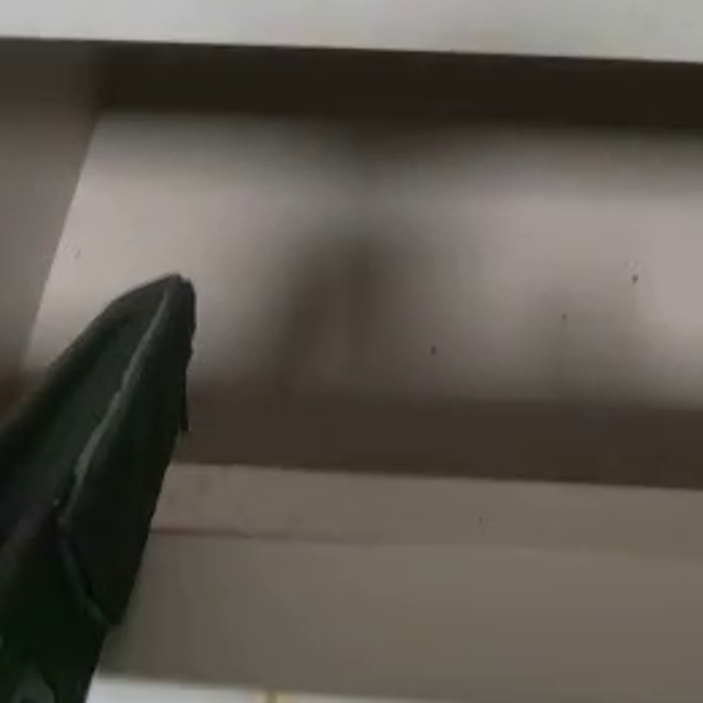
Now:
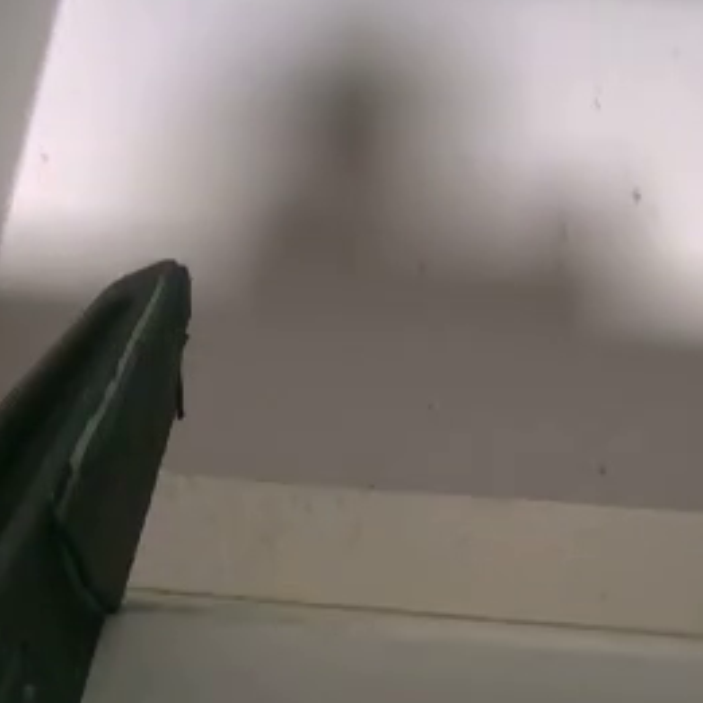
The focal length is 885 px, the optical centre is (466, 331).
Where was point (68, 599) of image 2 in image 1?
on the gripper
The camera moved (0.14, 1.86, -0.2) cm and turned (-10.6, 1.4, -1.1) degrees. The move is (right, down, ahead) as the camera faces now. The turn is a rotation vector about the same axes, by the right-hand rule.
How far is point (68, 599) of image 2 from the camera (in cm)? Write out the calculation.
In image 1: it moves with the camera, so can't triangulate
Estimated depth ≈ 8.8 cm
